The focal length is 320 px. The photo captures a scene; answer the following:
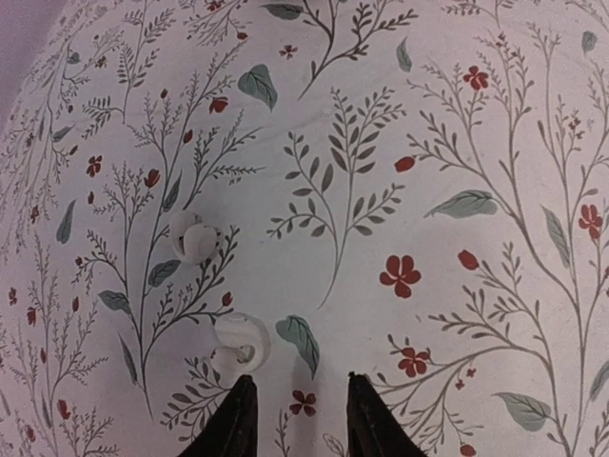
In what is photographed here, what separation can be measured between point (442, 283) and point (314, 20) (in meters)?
0.16

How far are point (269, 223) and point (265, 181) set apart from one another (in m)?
0.02

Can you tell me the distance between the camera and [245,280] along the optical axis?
0.468 feet

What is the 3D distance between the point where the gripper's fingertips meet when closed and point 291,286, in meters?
0.05

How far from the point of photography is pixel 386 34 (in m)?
0.15

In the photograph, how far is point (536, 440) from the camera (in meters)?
0.09

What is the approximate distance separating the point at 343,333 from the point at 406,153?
3.22 inches

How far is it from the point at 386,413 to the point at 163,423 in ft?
0.42

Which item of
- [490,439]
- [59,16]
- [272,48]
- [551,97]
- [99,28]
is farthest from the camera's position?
[59,16]

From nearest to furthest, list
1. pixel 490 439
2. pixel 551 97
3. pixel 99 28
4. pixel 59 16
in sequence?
pixel 490 439
pixel 551 97
pixel 99 28
pixel 59 16

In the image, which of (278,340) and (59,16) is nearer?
(278,340)

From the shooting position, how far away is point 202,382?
0.14 meters

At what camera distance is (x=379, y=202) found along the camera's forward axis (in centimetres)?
13.5

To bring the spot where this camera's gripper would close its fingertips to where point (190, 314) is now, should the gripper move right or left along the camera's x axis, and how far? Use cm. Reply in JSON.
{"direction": "left", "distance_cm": 5.4}

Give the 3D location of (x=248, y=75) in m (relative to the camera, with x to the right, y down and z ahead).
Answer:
(-0.030, -0.083, 0.168)

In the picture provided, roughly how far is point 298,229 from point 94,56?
0.25m

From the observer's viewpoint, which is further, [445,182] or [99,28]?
[99,28]

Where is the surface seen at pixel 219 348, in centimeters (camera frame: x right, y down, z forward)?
(-3.8, 5.7, 13.8)

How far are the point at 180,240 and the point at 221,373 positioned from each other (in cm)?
6.6

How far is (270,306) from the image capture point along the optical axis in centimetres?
13.7

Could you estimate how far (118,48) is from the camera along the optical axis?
215mm

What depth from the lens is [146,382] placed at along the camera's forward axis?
0.14 m

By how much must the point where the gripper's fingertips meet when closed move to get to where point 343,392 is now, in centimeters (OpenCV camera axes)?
(1.7, 1.8, 2.8)

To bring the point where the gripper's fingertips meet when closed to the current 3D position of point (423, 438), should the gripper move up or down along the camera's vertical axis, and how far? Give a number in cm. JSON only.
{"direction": "down", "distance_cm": 3.7}

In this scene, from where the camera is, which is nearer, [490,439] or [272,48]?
[490,439]

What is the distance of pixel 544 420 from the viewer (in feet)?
0.31

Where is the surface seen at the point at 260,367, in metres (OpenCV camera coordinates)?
(-0.018, 0.063, 0.132)
